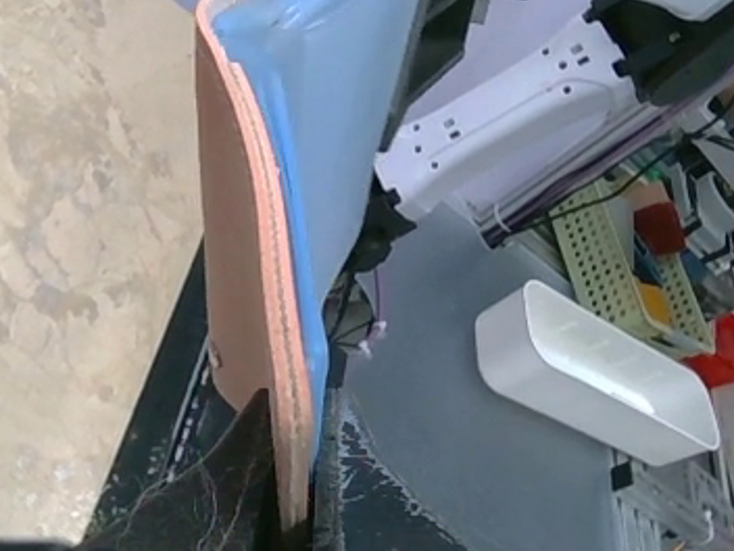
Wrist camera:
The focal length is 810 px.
Input: Check whether the distance from the camera to the surface at (320, 441) exceeds 0.05m. Write 1 for yes and 0 for no.
Output: 1
Input: How far does the camera sit from the surface at (672, 286)? In meters, please. Answer in a sentence.
Output: The surface at (672, 286) sits about 1.171m away.
Input: Straight-line distance, the surface at (403, 397) to the surface at (672, 286)? In meters, please. Answer in a sentence.
Output: That's roughly 0.587m.
Input: When you look at this picture and think about how far things are from the camera, which would you say is nearer, the surface at (403, 397) or the surface at (28, 109)? Answer in a sentence.
Output: The surface at (28, 109) is closest.
Input: depth from camera for the surface at (659, 203)
In meters, please. Tell me briefly.
Output: Depth: 1.184m.
Input: distance from camera to the surface at (286, 268)? In meters, please. Tell me briefly.
Output: Looks like 0.108m.
Input: Please tell me the depth of the surface at (432, 397) as seen from the camera. In meters, please. Tell me briefly.
Output: Roughly 0.787m.
